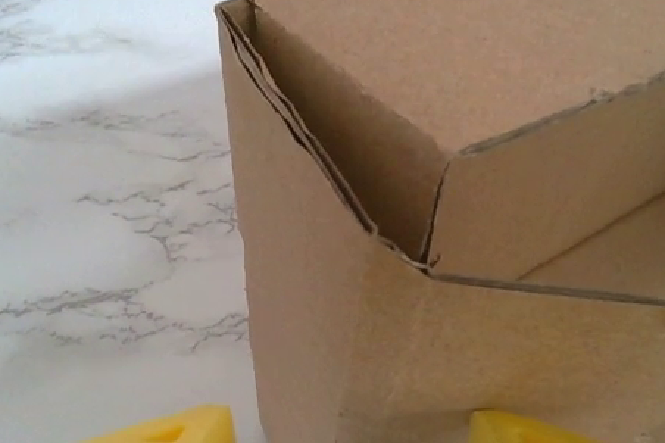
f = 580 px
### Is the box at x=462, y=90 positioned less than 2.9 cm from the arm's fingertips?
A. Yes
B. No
B

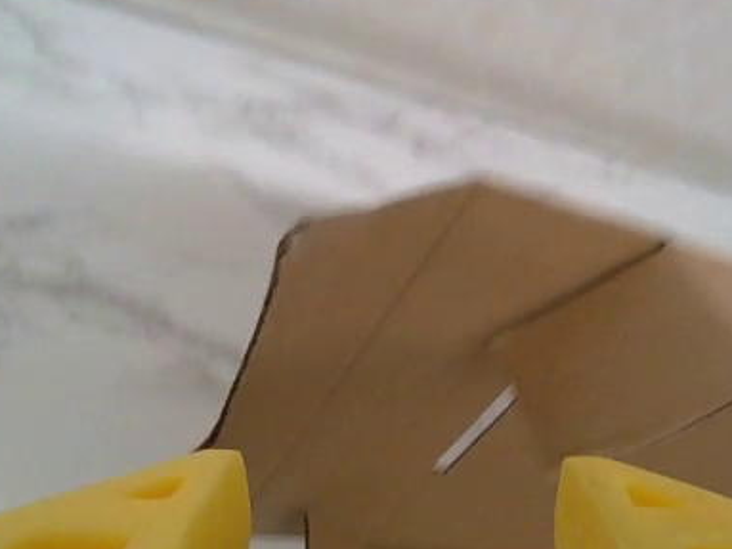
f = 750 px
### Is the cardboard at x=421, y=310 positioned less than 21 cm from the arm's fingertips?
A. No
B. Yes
B

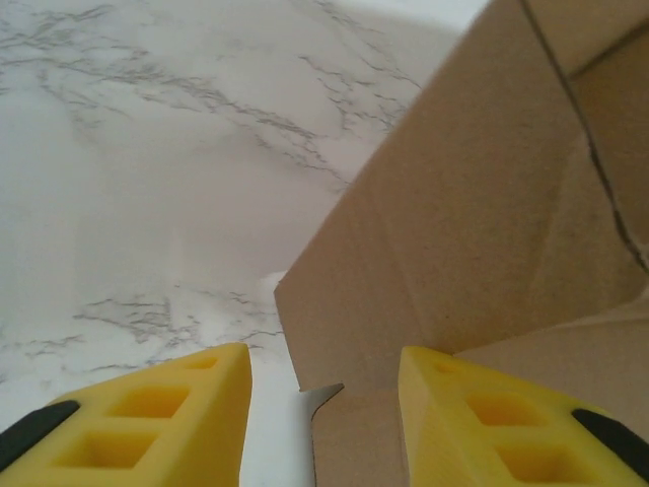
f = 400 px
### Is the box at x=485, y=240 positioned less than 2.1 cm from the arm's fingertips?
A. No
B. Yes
A

